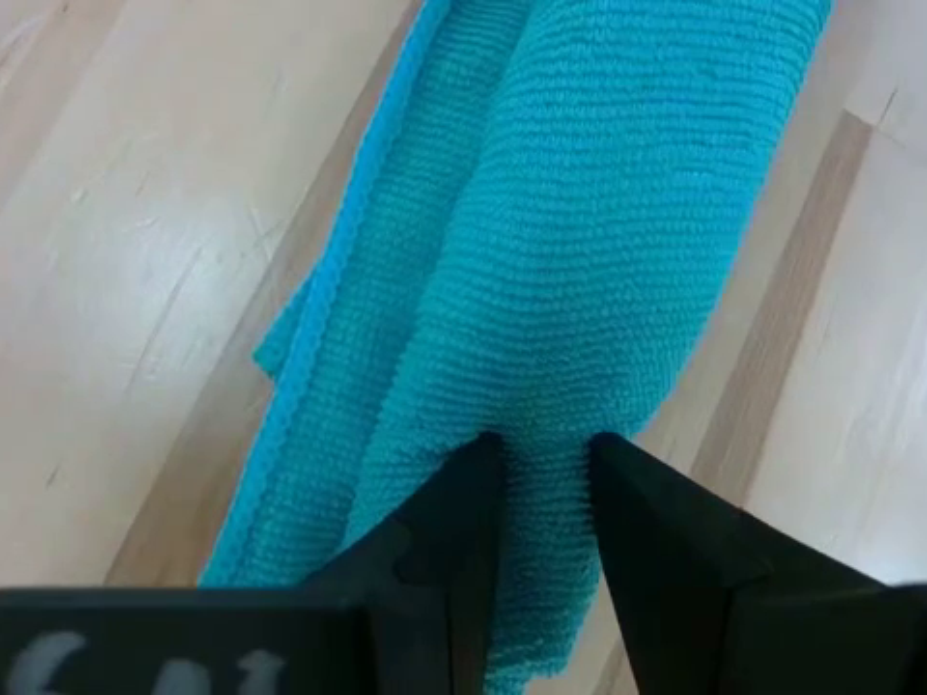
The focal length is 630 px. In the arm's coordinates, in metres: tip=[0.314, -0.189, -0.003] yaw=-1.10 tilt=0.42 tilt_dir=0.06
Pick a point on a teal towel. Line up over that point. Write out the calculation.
Teal towel: pixel (499, 309)
Where the gripper would land: (538, 463)
Error right in the picture ≈ -0.008 m
Error up in the picture ≈ 0.026 m
Picture right, in the arm's axes = (cos(yaw), sin(yaw)) = (cos(-1.10), sin(-1.10)) = (0.454, -0.891)
Picture up, in the arm's axes = (-sin(yaw), cos(yaw)) = (0.891, 0.454)
Move = error right * picture right + error up * picture up = -0.008 * (0.454, -0.891) + 0.026 * (0.891, 0.454) = (0.020, 0.019) m
New position = tip + move = (0.314, -0.189) + (0.020, 0.019) = (0.334, -0.170) m
Length of the move = sqrt(0.020^2 + 0.019^2) = 0.028 m
Already lined up (within 0.02 m)? 0.028 >= 0.02, so no
